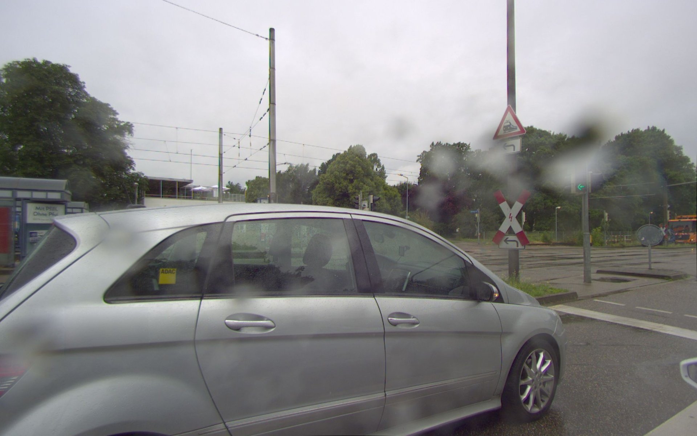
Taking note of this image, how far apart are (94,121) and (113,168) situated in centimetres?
507

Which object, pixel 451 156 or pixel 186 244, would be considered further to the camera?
pixel 451 156

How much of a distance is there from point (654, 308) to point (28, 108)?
162 ft

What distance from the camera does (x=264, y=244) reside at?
1981 mm

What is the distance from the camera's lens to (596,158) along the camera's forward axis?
58.0m

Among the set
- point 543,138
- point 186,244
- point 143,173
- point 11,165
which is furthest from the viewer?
point 143,173

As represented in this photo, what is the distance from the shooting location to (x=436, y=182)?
57.7 metres

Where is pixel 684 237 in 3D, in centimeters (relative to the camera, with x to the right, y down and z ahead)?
(3684, 175, 3945)

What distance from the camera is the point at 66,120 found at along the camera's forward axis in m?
36.6

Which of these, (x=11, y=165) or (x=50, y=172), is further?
(x=50, y=172)

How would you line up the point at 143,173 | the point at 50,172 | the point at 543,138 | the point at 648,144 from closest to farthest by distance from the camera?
the point at 543,138 < the point at 50,172 < the point at 143,173 < the point at 648,144

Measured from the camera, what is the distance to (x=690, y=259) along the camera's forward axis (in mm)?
14889

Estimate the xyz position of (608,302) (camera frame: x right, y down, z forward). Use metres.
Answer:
(4.95, 1.51, 6.86)

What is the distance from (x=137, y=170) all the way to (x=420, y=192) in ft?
130

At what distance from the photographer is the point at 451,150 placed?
7715 cm

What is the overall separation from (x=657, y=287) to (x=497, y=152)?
15.4 feet

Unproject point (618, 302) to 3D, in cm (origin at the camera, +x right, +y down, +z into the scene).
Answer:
(507, 149, 677)

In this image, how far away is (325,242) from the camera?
215cm

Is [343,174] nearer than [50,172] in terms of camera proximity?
No

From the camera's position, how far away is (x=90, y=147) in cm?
3826

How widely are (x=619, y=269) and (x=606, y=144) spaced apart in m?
80.6

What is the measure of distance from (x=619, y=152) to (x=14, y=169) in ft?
315

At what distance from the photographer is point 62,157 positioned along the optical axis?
37430 millimetres
